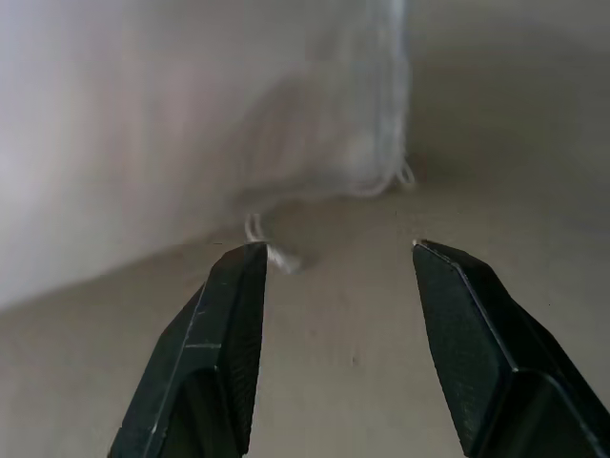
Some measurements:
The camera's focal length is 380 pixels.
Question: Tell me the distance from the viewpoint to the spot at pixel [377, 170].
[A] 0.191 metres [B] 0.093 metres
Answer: A

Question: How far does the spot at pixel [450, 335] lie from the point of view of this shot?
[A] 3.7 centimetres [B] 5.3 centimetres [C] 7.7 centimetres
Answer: C

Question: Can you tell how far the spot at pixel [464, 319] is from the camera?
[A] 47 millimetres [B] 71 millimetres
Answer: B

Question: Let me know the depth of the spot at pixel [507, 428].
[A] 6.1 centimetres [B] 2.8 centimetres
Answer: A

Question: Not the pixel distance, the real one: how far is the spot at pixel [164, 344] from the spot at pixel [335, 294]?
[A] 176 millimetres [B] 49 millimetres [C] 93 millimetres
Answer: C

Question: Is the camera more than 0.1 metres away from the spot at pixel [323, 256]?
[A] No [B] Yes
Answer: B

